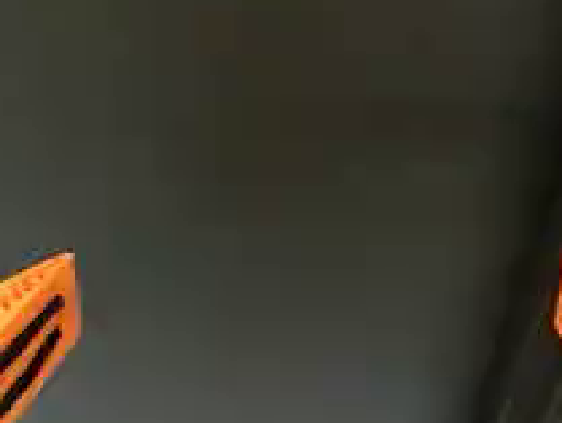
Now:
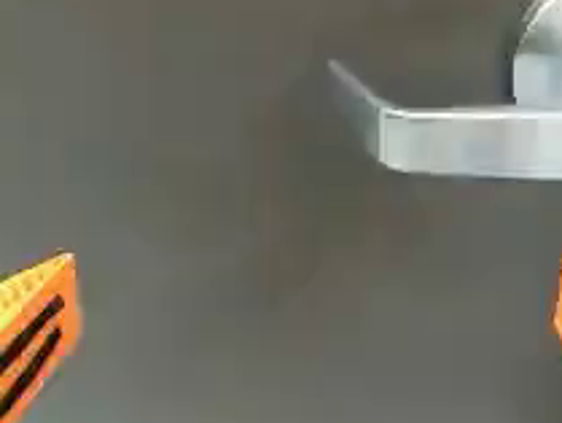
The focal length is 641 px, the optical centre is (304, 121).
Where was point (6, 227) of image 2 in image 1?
out of view
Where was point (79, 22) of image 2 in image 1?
out of view
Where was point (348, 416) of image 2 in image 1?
[324, 144]
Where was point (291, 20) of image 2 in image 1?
out of view
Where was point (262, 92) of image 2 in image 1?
out of view
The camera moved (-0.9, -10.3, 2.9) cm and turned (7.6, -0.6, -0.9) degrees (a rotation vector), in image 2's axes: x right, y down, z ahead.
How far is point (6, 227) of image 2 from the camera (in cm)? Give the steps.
Match in image 1: out of view, so can't triangulate
Depth ≈ 31.3 cm
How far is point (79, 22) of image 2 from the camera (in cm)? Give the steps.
Match in image 1: out of view, so can't triangulate
Depth ≈ 26.1 cm
